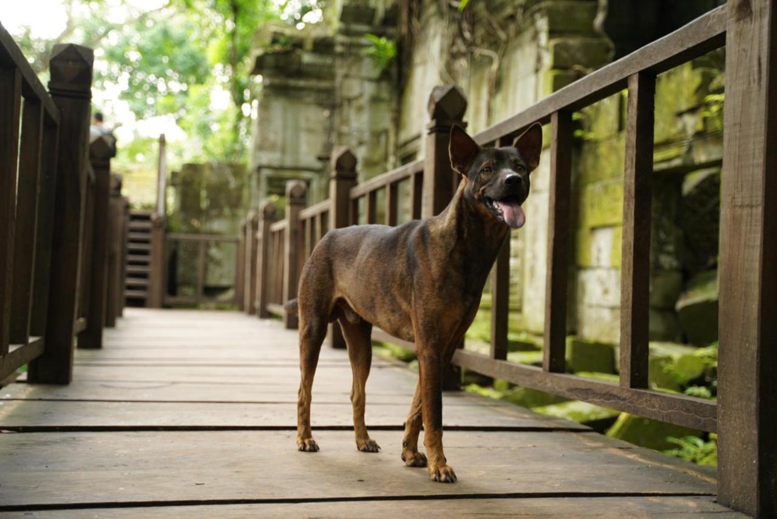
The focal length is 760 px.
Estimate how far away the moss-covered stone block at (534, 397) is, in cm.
447.3
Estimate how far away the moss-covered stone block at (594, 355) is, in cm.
542.6
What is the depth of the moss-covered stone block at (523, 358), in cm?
502.7
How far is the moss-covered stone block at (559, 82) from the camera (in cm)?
622.7
